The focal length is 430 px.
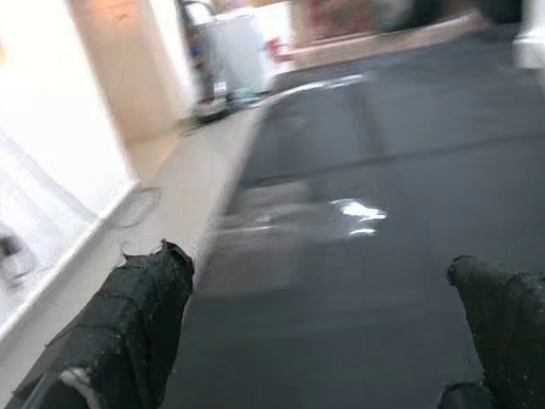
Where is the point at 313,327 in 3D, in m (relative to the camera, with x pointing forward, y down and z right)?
(0.226, 0.065, 0.022)

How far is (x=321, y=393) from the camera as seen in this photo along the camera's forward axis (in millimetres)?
188

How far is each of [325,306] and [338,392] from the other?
0.192 ft

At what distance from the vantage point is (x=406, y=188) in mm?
343

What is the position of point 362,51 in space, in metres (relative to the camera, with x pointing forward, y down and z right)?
(1.217, -0.435, 0.256)

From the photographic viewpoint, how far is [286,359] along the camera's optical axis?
21.1cm

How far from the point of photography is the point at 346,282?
25.5 cm

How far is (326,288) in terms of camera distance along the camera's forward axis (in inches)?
9.99

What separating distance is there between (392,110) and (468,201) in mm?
253

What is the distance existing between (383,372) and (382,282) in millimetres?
66

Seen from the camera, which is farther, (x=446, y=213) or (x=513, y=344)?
(x=446, y=213)

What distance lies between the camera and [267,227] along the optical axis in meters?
0.338

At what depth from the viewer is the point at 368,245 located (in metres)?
0.284

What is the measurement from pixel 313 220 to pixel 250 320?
11.0cm

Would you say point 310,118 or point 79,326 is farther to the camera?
point 310,118

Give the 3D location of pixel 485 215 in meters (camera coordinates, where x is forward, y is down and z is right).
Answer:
(0.282, 0.007, 0.143)

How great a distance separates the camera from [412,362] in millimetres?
189

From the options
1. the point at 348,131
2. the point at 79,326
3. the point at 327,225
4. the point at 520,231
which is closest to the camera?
the point at 79,326

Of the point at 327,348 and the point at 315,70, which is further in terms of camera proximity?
the point at 315,70

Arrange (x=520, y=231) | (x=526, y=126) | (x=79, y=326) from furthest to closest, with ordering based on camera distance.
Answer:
(x=526, y=126) → (x=520, y=231) → (x=79, y=326)

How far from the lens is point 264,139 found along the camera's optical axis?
541 mm

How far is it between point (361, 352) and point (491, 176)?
0.201m
